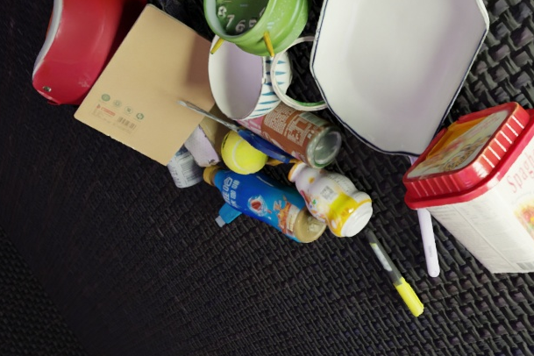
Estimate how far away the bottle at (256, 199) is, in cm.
111.2
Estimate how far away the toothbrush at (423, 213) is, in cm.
88.4
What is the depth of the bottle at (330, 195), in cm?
97.8
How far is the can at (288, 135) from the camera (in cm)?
97.7
